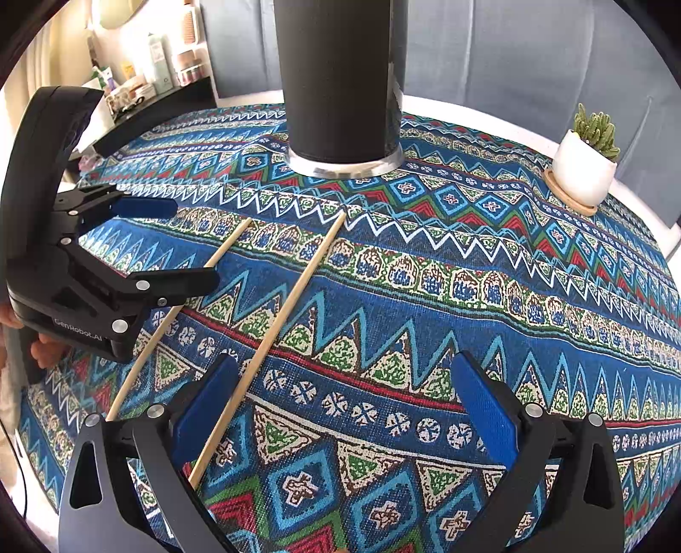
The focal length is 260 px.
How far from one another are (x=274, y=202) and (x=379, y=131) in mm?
100

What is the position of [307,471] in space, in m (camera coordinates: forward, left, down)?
(0.086, 0.013, 0.077)

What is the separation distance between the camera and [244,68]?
1.352 feet

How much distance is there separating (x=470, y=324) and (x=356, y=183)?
13.7cm

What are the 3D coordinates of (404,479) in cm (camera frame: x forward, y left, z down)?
(8.2, -2.6, 7.9)

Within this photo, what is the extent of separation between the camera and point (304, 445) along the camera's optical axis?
0.306 ft

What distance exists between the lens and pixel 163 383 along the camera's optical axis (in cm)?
10.8

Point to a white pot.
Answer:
(585, 166)

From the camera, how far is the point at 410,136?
255 mm

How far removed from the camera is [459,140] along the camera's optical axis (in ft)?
0.846

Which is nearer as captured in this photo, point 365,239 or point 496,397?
point 496,397

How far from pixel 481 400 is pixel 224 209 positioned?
0.203 m

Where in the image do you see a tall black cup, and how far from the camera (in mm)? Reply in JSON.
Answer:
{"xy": [345, 85], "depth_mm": 146}

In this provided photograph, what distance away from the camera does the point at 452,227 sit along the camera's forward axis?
6.51 inches

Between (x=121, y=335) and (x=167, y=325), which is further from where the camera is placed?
(x=167, y=325)

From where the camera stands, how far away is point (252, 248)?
160mm

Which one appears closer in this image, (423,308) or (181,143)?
(423,308)

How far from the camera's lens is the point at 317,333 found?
4.91 inches

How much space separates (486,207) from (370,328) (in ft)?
0.459
